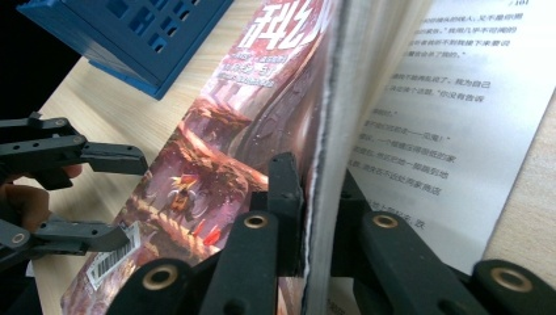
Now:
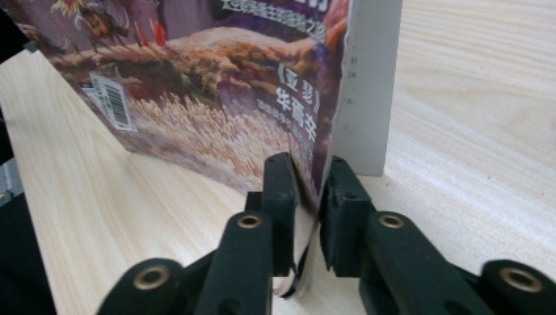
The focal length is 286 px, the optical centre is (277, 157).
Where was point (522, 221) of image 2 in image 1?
[544, 191]
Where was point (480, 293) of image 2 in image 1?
on the gripper
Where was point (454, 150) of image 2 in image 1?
[436, 114]
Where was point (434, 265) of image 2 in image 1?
on the gripper
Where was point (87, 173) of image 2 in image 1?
hidden
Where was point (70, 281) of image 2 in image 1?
out of view
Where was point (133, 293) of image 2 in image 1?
on the gripper
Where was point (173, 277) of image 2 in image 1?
on the gripper
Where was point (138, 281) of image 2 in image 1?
on the gripper
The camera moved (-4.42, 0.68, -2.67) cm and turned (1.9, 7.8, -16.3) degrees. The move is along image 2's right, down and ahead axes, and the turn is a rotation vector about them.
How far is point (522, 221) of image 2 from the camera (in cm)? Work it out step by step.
In image 1: (544, 191)
Lens distortion: small
Without the rotation = (544, 191) rotated by (-1.9, -7.8, 16.3) degrees = (462, 258)
Disparity in x = 462 - 522 = -60 px
Pixels from centre = 462 - 277 = 185 px
Depth = (focal length · move right - pixels from centre · move ahead) / disparity = (286 · (-4.42) - 185 · (-2.67)) / (-60) = (-1264.12 - (-493.95)) / (-60) = -770.17 / (-60) = 12.8 cm
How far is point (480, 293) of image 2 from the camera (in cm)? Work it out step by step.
In image 1: it moves with the camera, so can't triangulate
Estimated depth ≈ 5.7 cm
